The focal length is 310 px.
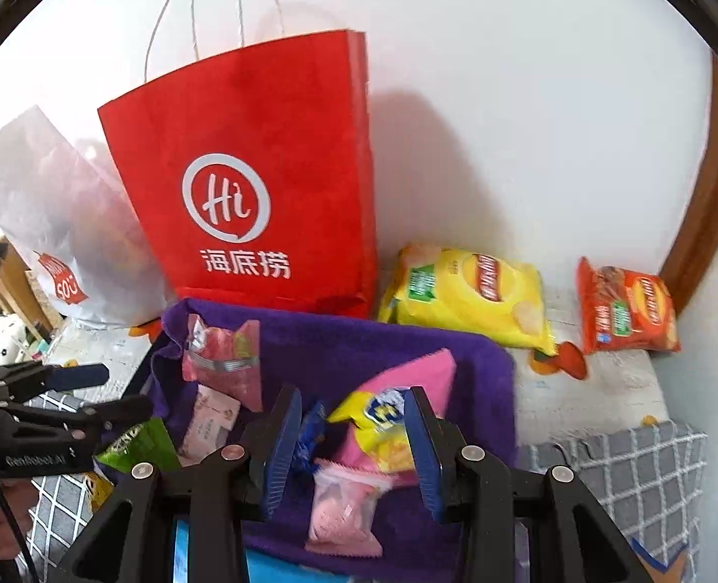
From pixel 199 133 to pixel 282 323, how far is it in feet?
0.625

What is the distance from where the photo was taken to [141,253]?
0.977ft

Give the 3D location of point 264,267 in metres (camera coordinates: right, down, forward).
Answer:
(-0.084, -0.022, 0.268)

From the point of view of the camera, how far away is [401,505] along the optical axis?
18.6 cm

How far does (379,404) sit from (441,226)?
0.738ft

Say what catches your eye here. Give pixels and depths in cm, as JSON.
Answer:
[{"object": "red paper bag", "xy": [266, 185], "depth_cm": 21.1}, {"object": "green packet", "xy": [140, 446], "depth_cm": 16.8}, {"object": "blue packet", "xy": [308, 436], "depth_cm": 19.4}, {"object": "purple cloth", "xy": [346, 355], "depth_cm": 28.8}, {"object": "yellow chip bag", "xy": [467, 295], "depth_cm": 29.4}, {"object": "small pink packet", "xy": [343, 506], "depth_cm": 16.4}]

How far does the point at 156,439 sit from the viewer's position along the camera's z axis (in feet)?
0.575

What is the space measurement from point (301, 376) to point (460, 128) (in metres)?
0.287

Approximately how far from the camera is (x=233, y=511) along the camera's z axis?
0.175 feet

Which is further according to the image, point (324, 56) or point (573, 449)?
point (573, 449)

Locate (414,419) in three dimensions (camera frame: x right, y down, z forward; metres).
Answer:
(0.019, 0.042, 0.096)

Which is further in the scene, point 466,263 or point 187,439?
point 466,263

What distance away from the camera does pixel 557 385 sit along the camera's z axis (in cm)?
25.9

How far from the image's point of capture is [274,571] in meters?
0.115

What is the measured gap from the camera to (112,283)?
27.7 cm

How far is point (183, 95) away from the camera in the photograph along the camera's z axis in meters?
0.162

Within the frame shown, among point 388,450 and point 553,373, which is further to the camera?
point 553,373

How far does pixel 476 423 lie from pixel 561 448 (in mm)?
91
